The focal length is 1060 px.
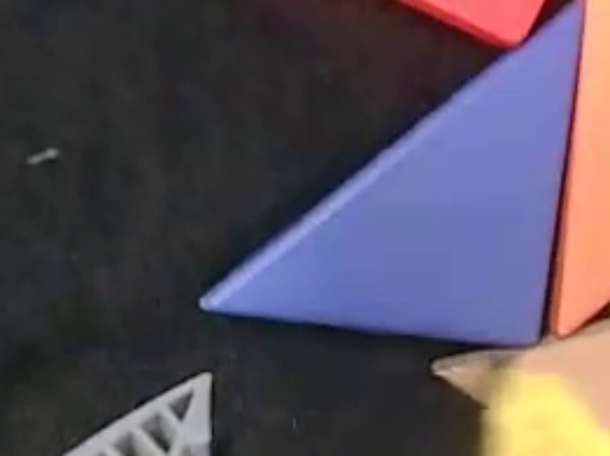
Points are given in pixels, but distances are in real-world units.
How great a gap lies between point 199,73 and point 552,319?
61 mm

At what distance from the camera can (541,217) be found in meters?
0.146

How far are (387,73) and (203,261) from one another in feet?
0.124

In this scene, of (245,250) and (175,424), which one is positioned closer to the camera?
(175,424)

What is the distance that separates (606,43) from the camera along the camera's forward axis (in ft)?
0.472

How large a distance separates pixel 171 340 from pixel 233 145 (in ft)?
0.098

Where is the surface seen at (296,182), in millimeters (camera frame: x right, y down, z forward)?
(-1, -7, 152)

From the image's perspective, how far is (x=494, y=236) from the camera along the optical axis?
14.6 centimetres

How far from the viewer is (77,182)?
15.2cm

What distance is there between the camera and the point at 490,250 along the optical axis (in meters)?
0.146

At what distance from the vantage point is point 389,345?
15.4cm

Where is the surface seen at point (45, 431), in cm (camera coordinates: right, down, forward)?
(-3.8, 3.0, 15.5)

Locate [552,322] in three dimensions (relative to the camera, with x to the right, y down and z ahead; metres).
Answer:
(0.035, 0.013, 0.148)

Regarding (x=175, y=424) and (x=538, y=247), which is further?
(x=538, y=247)

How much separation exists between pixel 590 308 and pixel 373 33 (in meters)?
0.049

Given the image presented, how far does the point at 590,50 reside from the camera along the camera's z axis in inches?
5.67

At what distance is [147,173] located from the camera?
0.152m

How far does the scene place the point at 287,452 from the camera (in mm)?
156

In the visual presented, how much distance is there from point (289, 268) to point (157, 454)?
41mm
